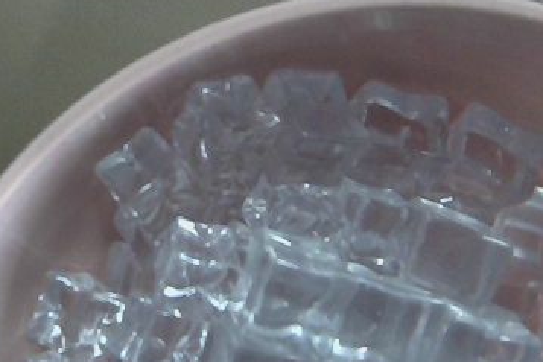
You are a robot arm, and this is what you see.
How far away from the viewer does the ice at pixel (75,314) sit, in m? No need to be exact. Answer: 0.19 meters
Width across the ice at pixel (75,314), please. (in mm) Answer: 19 millimeters
